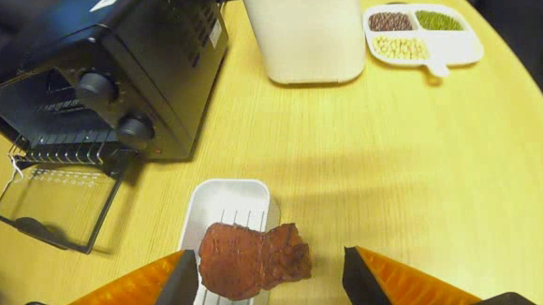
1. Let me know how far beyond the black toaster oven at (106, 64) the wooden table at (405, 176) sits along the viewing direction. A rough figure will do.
53 millimeters.
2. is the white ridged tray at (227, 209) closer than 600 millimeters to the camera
Yes.
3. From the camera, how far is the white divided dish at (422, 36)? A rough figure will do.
328 millimeters.
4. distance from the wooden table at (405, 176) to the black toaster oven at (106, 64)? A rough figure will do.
271 millimeters.
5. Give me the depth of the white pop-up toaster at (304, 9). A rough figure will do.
251 millimeters.
